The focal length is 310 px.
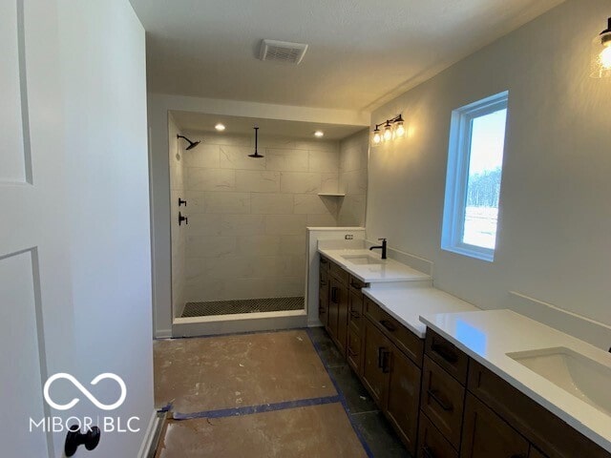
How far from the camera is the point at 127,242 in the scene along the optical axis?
1467 millimetres

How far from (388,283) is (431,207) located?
26.1 inches

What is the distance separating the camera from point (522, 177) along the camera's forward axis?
5.24 ft

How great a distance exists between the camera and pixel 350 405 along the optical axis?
2.15 meters

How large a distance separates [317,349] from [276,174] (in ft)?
7.74

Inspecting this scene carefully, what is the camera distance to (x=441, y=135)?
220 centimetres

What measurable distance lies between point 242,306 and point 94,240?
10.1 feet

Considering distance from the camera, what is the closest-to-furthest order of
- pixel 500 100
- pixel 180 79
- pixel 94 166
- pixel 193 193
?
pixel 94 166
pixel 500 100
pixel 180 79
pixel 193 193

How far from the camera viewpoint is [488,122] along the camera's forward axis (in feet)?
6.45

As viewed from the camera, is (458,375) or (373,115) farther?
(373,115)

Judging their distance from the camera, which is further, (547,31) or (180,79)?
(180,79)

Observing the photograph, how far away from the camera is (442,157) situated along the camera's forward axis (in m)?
2.19

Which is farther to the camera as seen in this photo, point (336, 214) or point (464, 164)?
point (336, 214)

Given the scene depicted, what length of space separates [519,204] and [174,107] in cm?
286

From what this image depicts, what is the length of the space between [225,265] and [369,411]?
2706 millimetres

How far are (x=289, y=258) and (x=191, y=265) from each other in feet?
4.37

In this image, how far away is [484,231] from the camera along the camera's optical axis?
1.97 m

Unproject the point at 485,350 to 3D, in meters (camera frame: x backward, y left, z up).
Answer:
(-1.20, -0.70, -0.48)

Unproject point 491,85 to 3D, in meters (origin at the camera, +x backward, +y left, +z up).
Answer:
(-1.79, -1.08, 0.84)

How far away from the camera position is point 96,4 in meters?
1.14

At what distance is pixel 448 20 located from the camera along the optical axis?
5.24ft

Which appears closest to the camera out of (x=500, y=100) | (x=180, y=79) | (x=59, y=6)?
(x=59, y=6)

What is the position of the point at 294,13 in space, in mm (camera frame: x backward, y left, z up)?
(-1578, 56, 1106)
